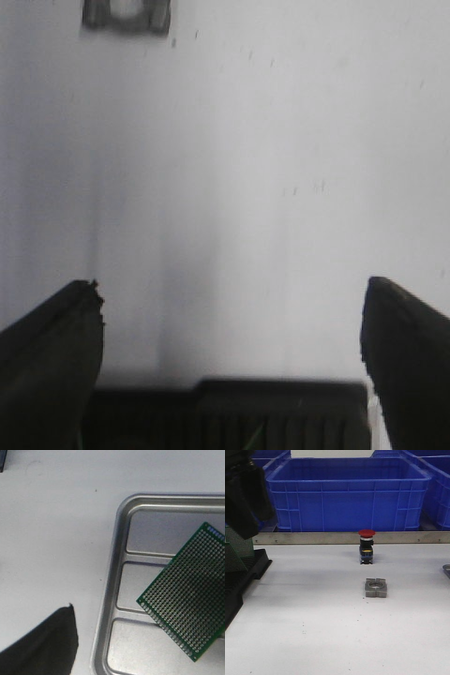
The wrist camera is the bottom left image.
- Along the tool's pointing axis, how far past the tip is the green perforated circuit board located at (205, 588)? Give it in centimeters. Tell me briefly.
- Around 8.3cm forward.
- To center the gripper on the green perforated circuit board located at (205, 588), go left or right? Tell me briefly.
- Confirmed: right.
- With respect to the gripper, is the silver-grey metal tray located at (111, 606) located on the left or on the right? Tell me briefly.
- My answer: left.
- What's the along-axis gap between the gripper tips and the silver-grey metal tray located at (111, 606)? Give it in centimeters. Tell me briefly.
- Looks like 9.3cm.
